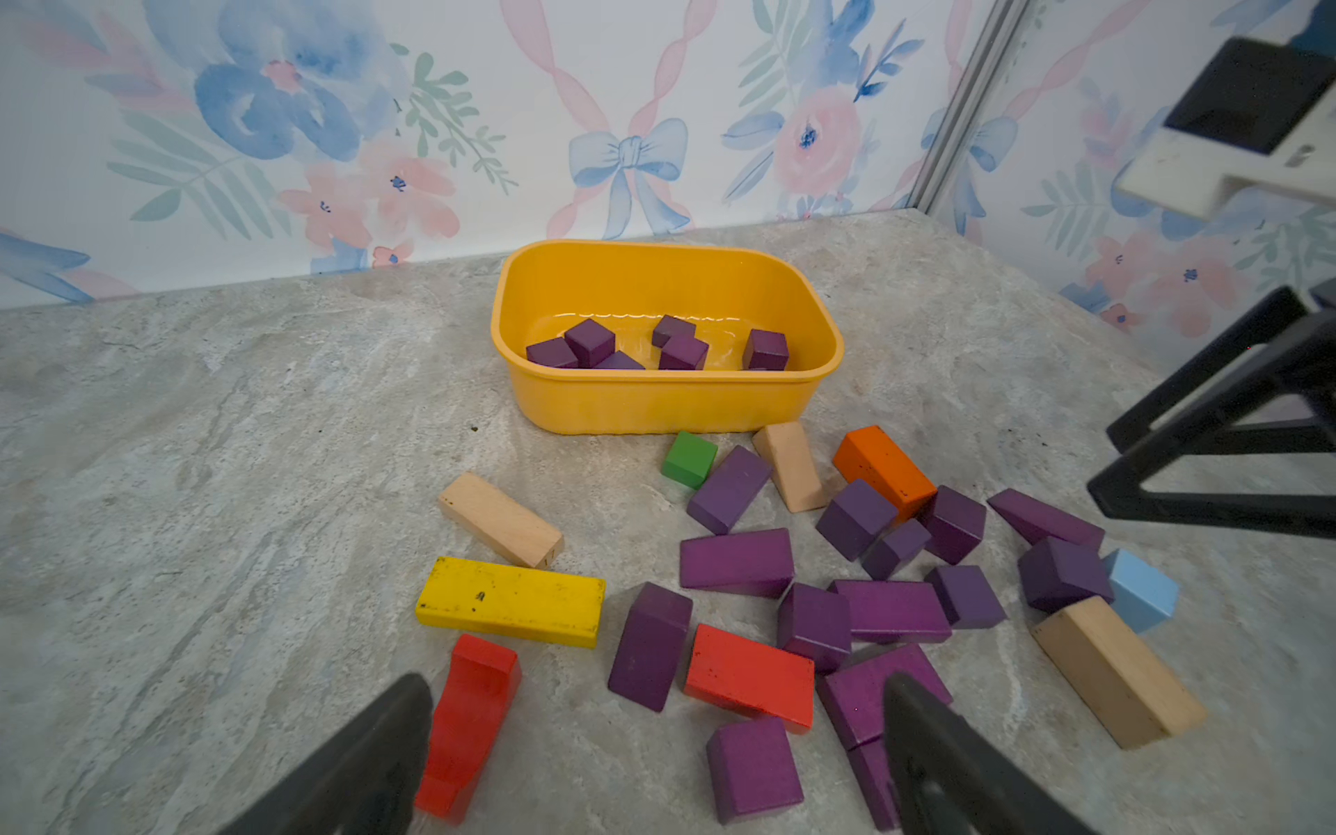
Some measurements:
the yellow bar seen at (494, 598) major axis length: 9 centimetres.
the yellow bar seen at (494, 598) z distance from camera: 24 centimetres.
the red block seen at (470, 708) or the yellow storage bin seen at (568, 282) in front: The red block.
